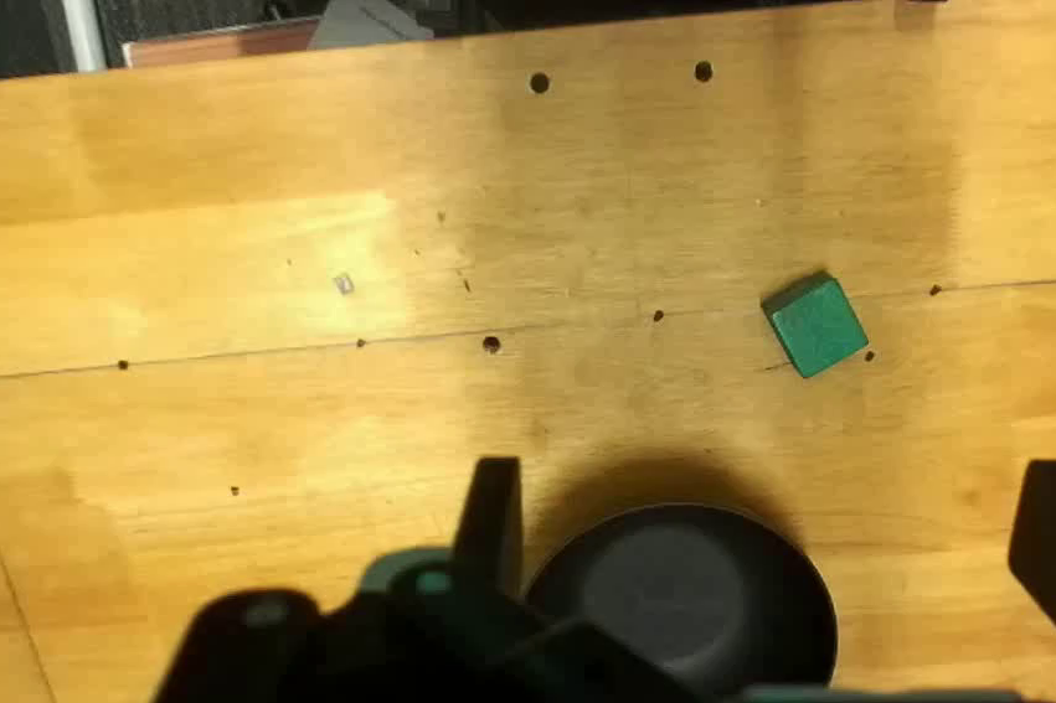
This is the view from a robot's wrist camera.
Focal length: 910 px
Would the green block near x=818, y=325 have to move rightward in the picture to reach its centre?
[1] yes
[2] no
[2] no
Dragging the green block near x=818, y=325 to the right in the image: away from the centre or toward the centre?
[1] away from the centre
[2] toward the centre
[1] away from the centre
